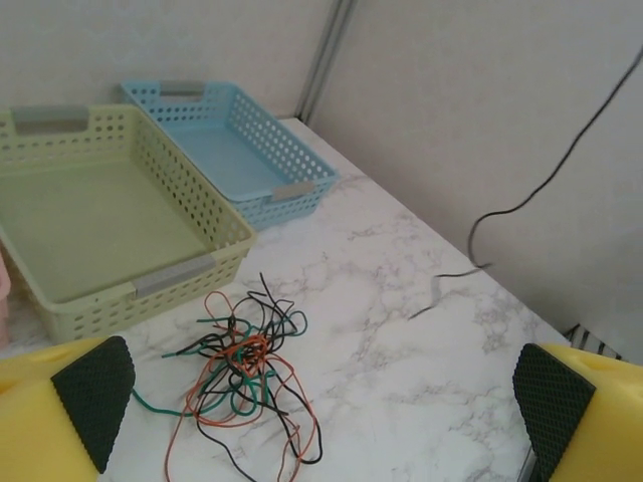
hand lateral shift for the green basket at [182, 272] = left 13 centimetres
the green basket at [182, 272] forward separation from the jaw tips along the approach axis = 23 centimetres
